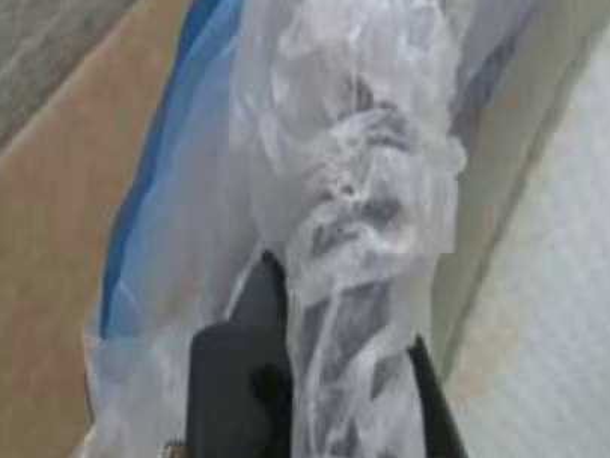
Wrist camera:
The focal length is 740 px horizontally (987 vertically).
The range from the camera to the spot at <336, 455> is 101 millimeters.
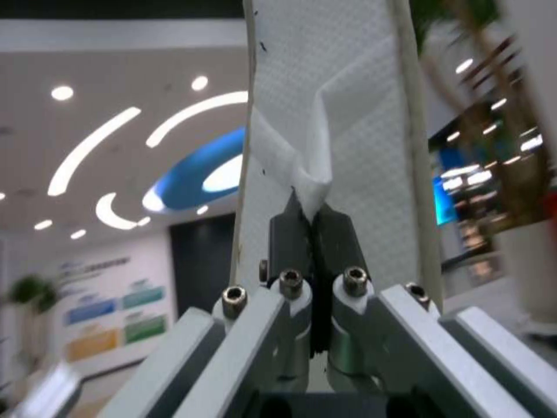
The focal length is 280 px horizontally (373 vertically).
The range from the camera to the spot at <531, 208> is 1474 millimeters.
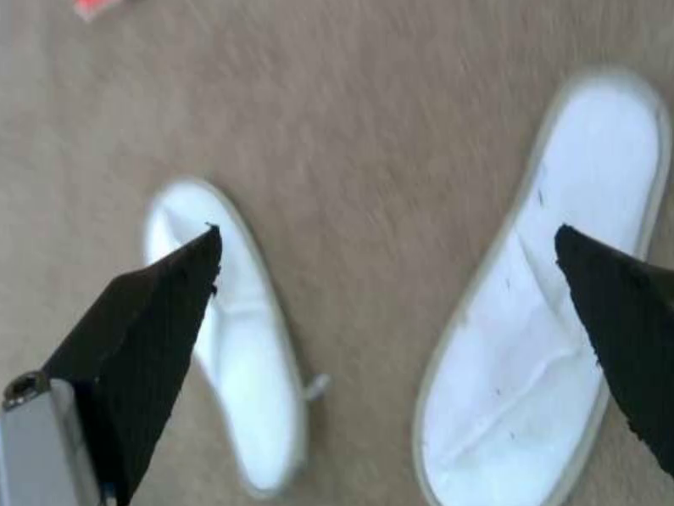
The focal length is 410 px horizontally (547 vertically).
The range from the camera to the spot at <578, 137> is 243 millimeters.
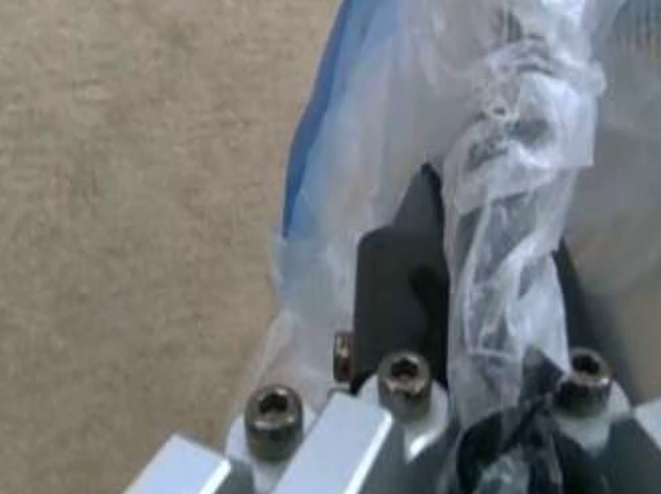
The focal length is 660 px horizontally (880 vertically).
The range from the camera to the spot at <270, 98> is 475 millimeters.
